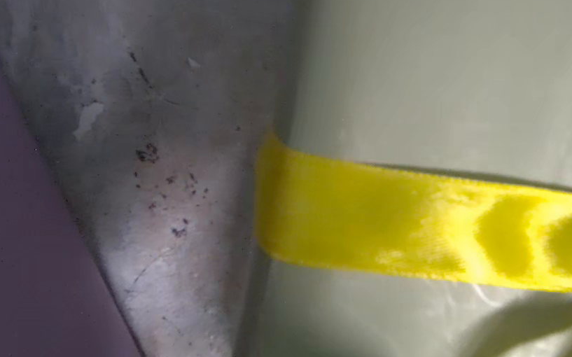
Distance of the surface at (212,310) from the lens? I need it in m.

0.157 m

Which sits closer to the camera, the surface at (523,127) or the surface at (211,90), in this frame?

the surface at (523,127)

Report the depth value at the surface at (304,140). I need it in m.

0.086 m

